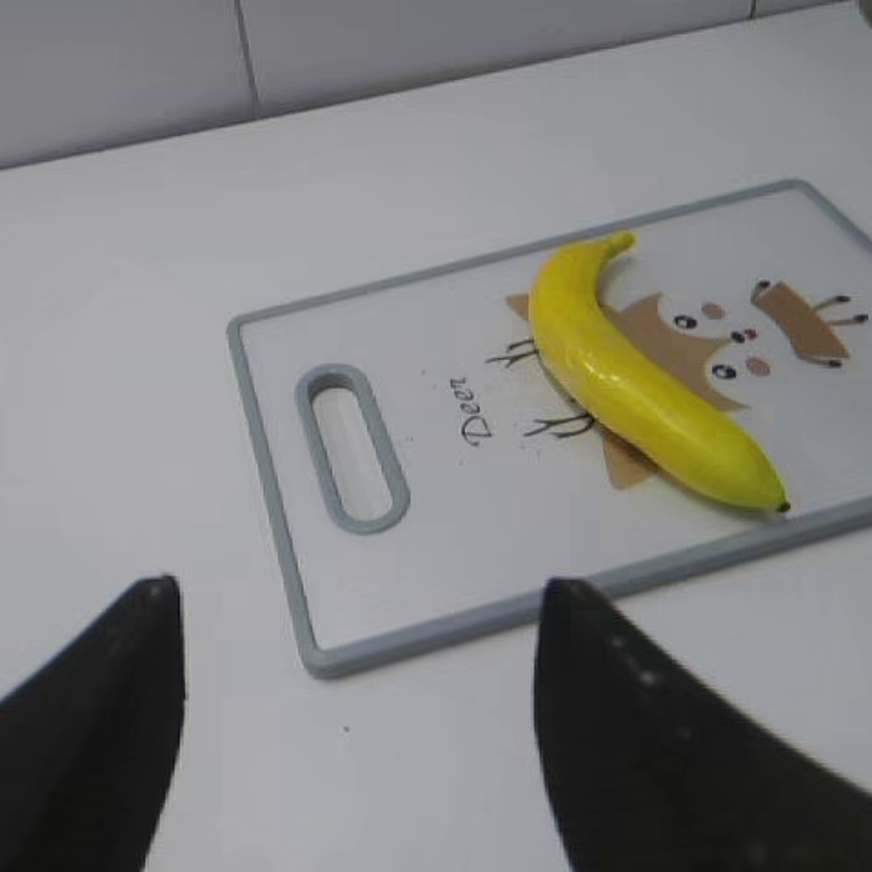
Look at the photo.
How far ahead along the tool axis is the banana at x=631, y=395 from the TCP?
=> 29 cm
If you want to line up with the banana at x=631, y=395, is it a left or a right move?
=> Right
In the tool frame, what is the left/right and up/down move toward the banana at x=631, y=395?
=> Right: 13 cm / down: 7 cm
